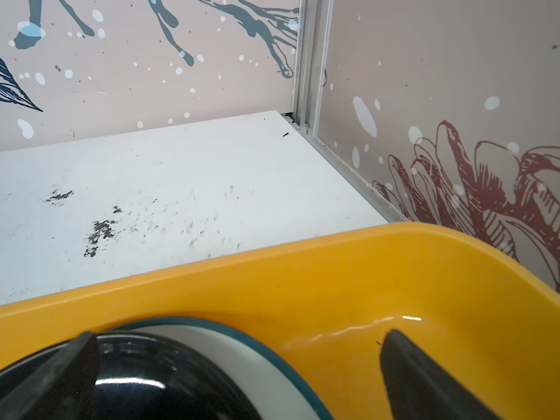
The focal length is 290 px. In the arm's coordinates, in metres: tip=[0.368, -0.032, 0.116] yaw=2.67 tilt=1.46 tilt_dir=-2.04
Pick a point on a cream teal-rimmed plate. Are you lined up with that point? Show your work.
Cream teal-rimmed plate: at (294, 413)
Where the gripper would land, going straight down: (240, 398)
Offset right in the image ≈ 0.021 m
Offset up in the image ≈ -0.003 m
Image right, in the arm's axes = (cos(yaw), sin(yaw)) = (cos(2.67), sin(2.67)) = (-0.891, 0.454)
Image up, in the arm's axes = (-sin(yaw), cos(yaw)) = (-0.454, -0.891)
Move = offset right × image right + offset up × image up = 0.021 × (-0.891, 0.454) + (-0.003) × (-0.454, -0.891) = (-0.017, 0.012) m
New position = tip + move = (0.368, -0.032) + (-0.017, 0.012) = (0.351, -0.020) m
Distance to move = √((-0.017)² + 0.012²) = 0.021 m
Lined up (within 0.02 m)? 0.021 ≥ 0.02, so no
